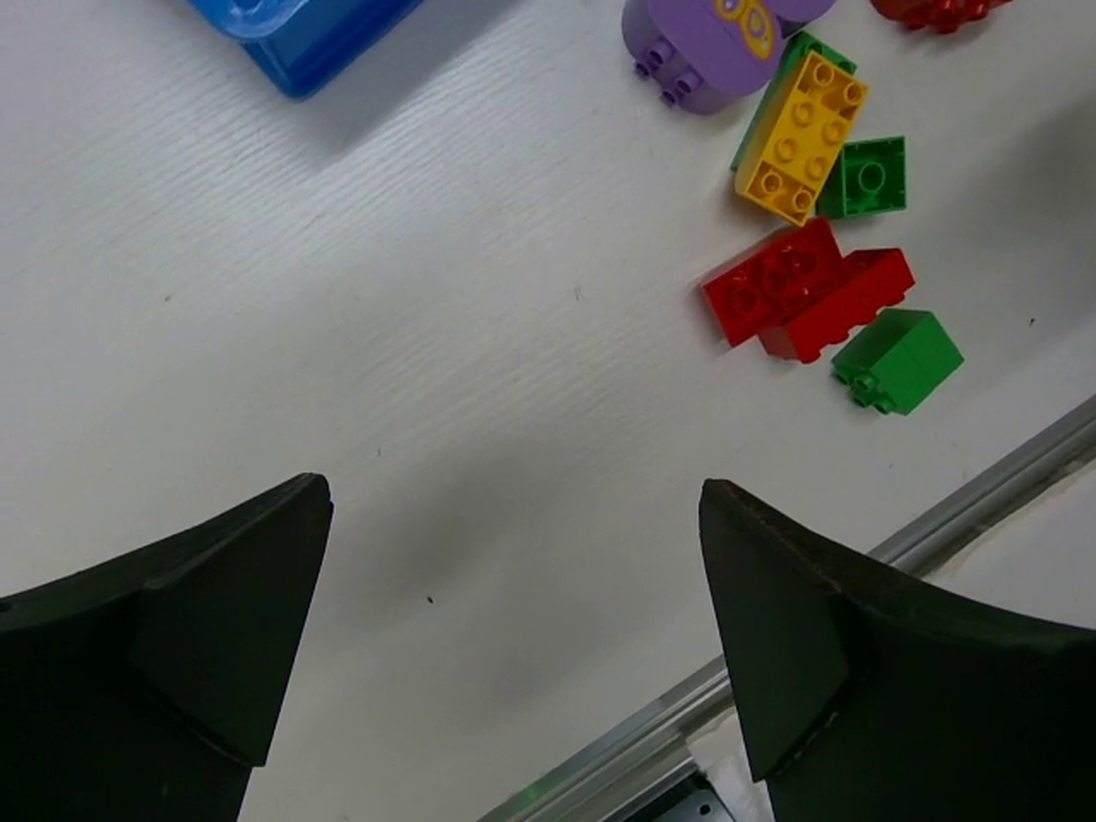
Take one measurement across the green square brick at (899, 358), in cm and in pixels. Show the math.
Physical size ≈ 5.0 cm
Opposite edges: (854, 400), (938, 322)
Size in the image = √((938 − 854)² + (400 − 322)²) = 115 px
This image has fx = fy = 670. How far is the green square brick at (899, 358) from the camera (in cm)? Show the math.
Distance from the camera = focal length × physical size / size in the image = 670 × 5.0 / 115 = 29.1 cm
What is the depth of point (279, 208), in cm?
27.4
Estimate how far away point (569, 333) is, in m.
0.306
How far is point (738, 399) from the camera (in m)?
0.328
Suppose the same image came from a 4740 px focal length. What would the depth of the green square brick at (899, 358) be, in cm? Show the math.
Distance from the camera = focal length × physical size / size in the image = 4740 × 5.0 / 115 = 206.1 cm
